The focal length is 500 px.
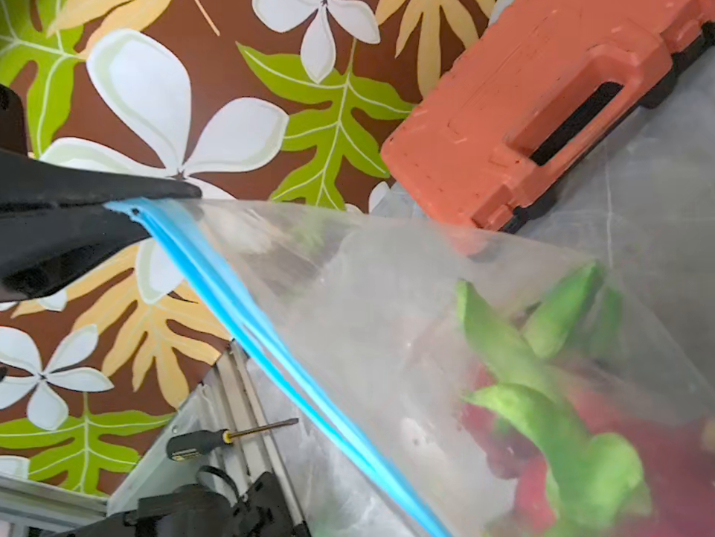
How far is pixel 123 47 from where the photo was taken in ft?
1.533

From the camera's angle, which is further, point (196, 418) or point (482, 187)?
point (196, 418)

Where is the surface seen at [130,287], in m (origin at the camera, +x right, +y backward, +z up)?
(-0.265, -0.572, -0.022)

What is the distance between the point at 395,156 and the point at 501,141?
0.128 metres

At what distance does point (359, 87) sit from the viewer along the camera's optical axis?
23.46 inches

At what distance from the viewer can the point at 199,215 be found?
0.449ft

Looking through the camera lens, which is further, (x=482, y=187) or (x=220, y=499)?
(x=482, y=187)

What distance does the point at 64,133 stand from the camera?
18.66 inches

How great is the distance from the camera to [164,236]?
0.127 meters

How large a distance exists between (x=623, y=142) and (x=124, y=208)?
426 mm

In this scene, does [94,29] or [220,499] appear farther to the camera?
[94,29]

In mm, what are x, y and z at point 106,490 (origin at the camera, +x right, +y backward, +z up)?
(-356, -680, -292)

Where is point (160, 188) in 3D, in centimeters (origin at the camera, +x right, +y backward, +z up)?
(-5.6, -14.0, 2.1)

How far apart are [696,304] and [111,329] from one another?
1.883 feet

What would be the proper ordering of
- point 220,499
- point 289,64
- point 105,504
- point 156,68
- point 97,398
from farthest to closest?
point 105,504
point 97,398
point 289,64
point 156,68
point 220,499

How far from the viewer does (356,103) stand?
60.2 cm

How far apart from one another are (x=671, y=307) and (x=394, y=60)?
0.396 metres

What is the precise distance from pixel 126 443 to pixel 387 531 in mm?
430

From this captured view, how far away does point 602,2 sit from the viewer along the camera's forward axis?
1.469 feet

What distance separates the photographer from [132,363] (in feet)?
2.017

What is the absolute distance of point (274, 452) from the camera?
52.3 cm

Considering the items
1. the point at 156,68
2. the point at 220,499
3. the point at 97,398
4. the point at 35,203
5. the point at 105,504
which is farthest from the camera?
the point at 105,504

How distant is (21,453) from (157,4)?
0.517 m
